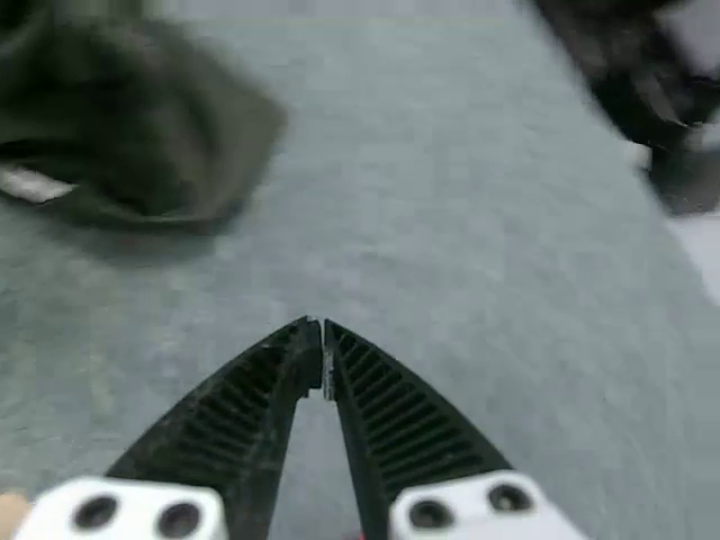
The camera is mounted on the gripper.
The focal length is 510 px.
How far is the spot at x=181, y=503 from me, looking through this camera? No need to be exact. Maybe 7 cm.
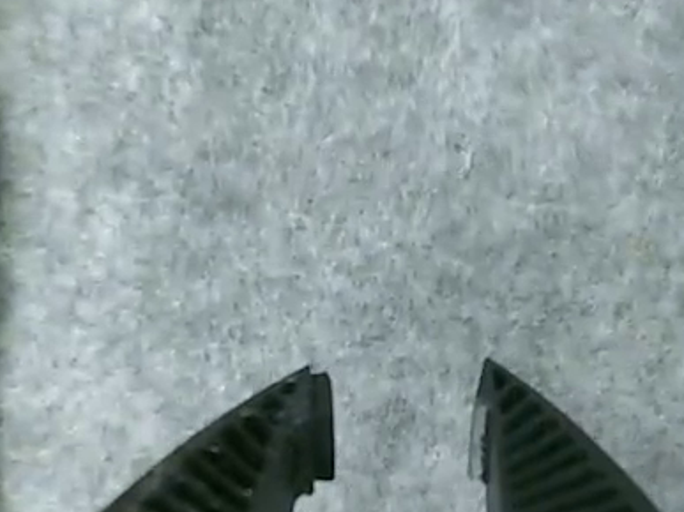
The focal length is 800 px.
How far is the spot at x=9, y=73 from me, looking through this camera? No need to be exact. Maybe 13 cm.
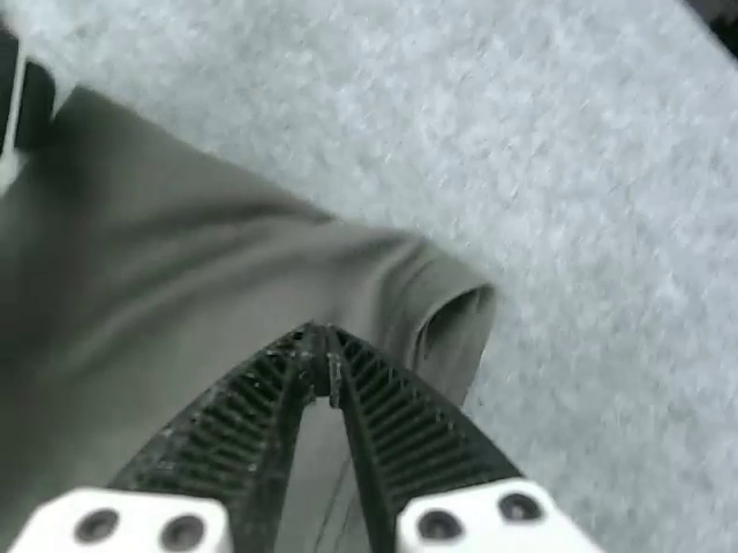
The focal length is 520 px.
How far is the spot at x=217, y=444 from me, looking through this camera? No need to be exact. Maybe 9 cm.
